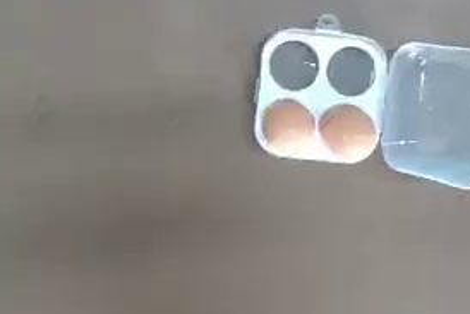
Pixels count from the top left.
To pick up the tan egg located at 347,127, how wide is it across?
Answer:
The estimated width of the tan egg located at 347,127 is 4.1 cm.
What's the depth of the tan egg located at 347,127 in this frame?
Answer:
The z-distance from the camera to the tan egg located at 347,127 is 53.0 cm.
